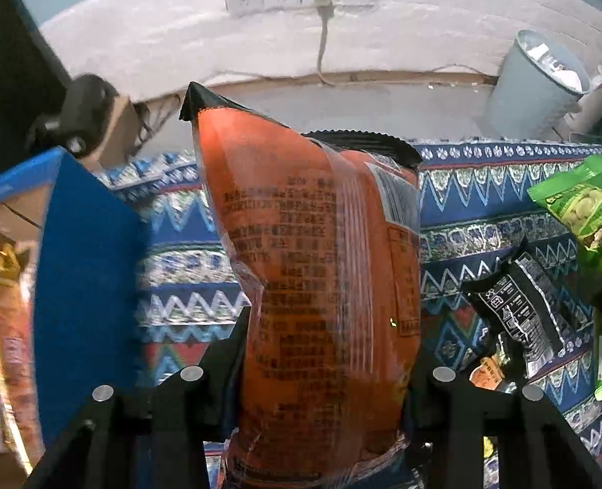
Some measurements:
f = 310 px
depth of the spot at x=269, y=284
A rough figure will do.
7 cm, roughly.
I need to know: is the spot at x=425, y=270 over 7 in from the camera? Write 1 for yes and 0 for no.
1
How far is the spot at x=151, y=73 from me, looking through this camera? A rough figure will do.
About 68 cm.
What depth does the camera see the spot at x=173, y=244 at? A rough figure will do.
Looks like 23 cm.
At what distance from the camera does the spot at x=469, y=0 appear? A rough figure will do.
Somewhere near 50 cm.
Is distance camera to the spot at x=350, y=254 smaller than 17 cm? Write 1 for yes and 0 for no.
1
